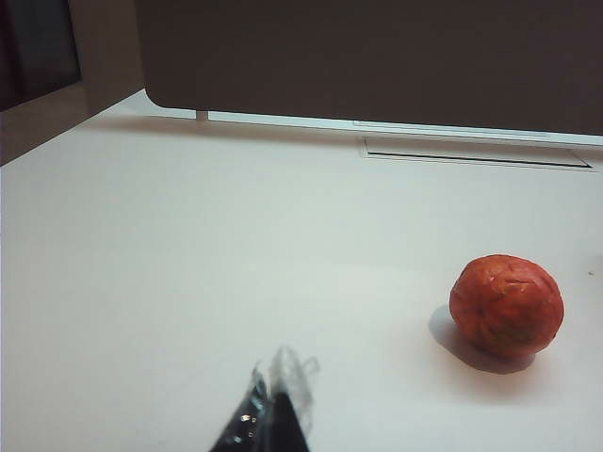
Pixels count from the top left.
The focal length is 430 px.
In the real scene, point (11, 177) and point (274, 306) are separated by 430 millimeters, point to point.
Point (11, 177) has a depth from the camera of 559 millimeters.
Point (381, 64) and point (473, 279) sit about 546 millimeters from each other.
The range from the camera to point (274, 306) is 359 millimeters.
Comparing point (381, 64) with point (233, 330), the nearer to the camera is point (233, 330).
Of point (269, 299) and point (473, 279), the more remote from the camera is point (269, 299).
